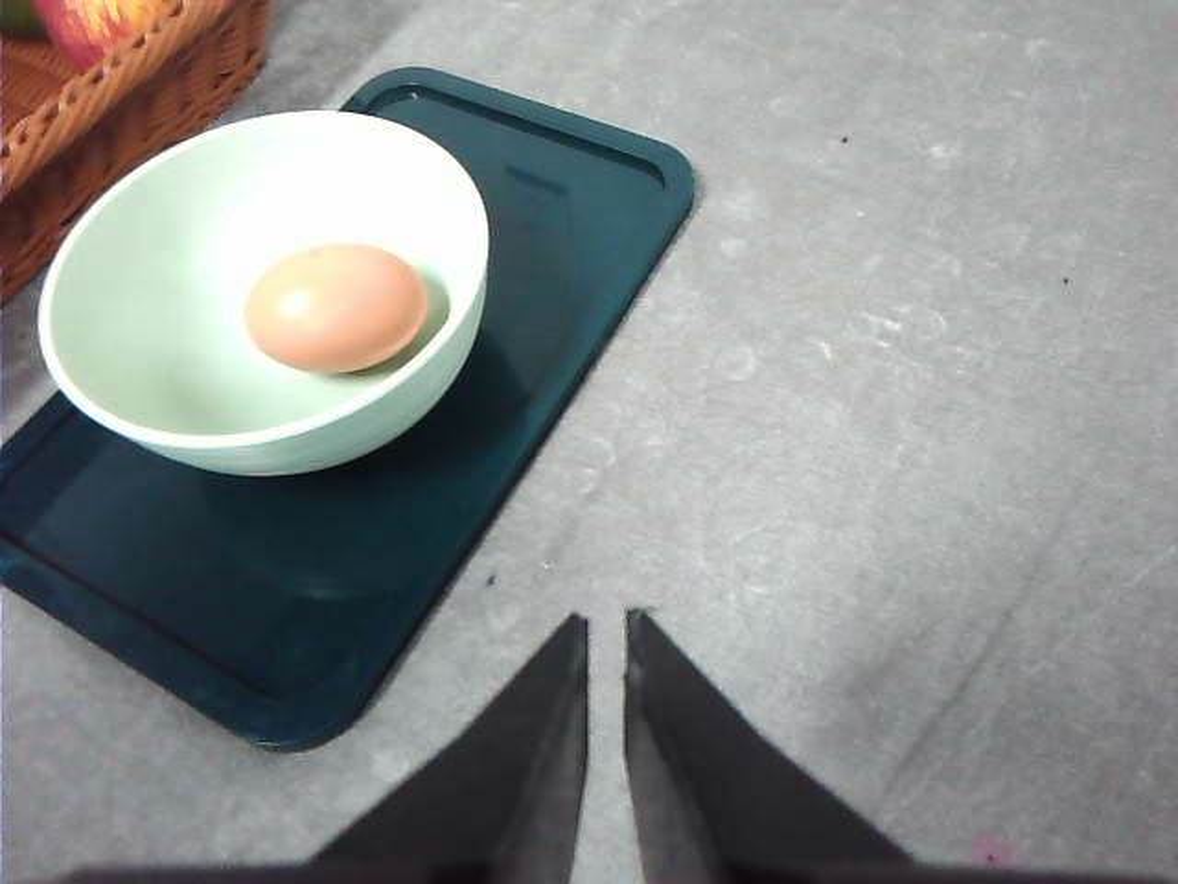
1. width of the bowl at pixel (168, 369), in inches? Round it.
roughly 5 inches
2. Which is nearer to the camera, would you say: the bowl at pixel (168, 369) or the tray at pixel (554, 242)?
It looks like the bowl is nearer.
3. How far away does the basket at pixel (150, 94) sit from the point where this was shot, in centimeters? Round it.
It's roughly 33 centimeters from the lens.
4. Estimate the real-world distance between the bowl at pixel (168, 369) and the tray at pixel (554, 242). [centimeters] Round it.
Estimated: 15 centimeters.
